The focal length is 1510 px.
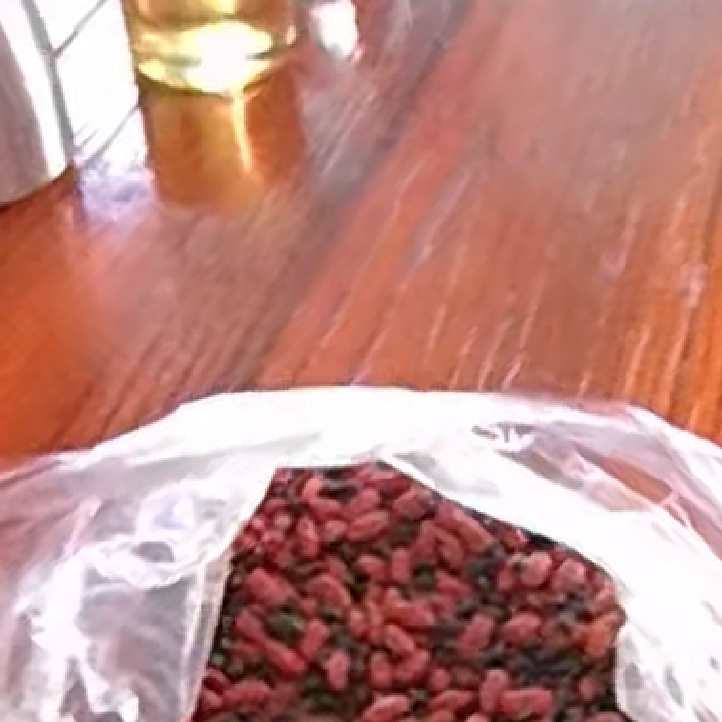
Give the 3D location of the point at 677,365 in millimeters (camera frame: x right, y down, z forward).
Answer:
(115, 1, 550)

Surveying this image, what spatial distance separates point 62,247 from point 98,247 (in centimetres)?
1.4

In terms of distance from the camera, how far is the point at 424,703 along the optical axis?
0.42m

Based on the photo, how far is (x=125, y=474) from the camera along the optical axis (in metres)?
0.41

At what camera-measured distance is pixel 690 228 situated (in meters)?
0.61

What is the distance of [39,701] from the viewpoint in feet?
1.35

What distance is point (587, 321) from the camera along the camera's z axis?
1.872 ft

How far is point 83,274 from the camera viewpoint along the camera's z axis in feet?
2.00

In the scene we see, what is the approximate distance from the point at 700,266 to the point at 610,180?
6.5 cm

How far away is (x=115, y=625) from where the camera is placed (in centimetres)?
43.1

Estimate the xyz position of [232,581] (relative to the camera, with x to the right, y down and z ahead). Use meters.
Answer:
(-0.039, 0.066, 0.456)

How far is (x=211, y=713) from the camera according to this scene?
0.43m

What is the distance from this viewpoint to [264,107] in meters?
0.71

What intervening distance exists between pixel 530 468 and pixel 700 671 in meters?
0.08

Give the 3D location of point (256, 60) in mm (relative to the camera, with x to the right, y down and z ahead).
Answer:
(-45, -131, 702)
